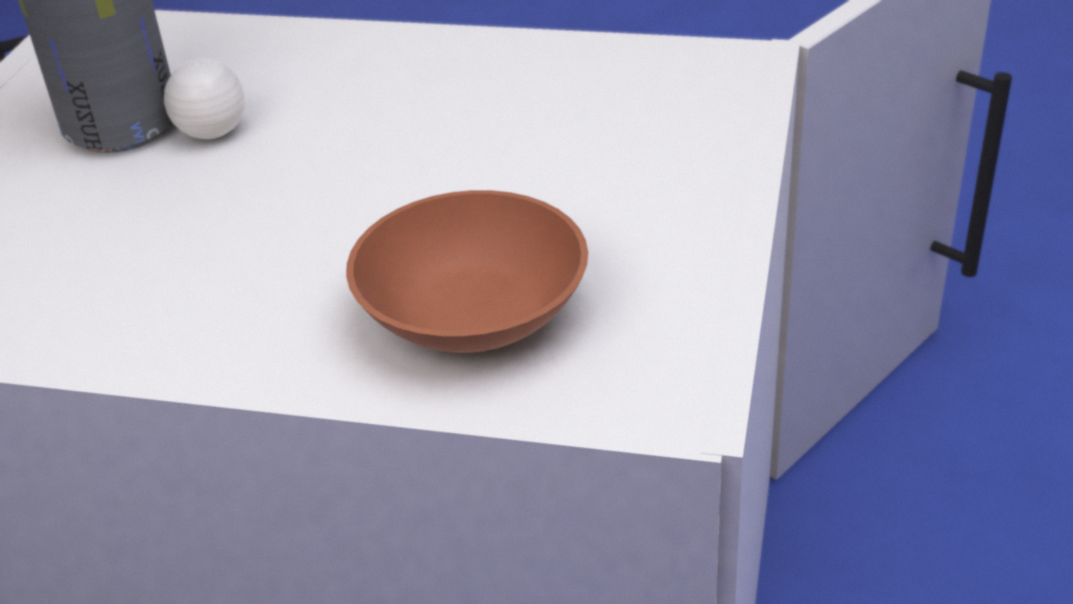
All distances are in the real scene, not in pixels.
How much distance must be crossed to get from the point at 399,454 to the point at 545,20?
40.98 inches

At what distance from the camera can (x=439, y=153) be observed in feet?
2.207

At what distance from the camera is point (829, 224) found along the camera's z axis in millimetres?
842

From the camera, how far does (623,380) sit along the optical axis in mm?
535

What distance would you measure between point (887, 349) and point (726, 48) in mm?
345

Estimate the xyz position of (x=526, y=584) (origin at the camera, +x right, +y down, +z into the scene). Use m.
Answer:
(-0.004, 0.117, 0.565)

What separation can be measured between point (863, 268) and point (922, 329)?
0.153 meters

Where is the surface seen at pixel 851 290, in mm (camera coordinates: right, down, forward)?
(209, -7, 906)

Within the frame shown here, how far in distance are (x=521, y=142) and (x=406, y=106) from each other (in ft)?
0.238

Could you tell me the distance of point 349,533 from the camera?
569 mm

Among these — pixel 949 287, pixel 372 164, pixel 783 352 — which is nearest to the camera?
pixel 372 164

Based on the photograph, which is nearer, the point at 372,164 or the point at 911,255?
the point at 372,164

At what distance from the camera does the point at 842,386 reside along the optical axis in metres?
0.963

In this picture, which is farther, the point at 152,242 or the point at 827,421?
the point at 827,421

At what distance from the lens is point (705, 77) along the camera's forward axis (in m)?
0.716

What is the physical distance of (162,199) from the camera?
2.148 feet

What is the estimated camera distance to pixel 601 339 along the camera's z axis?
55.5 centimetres
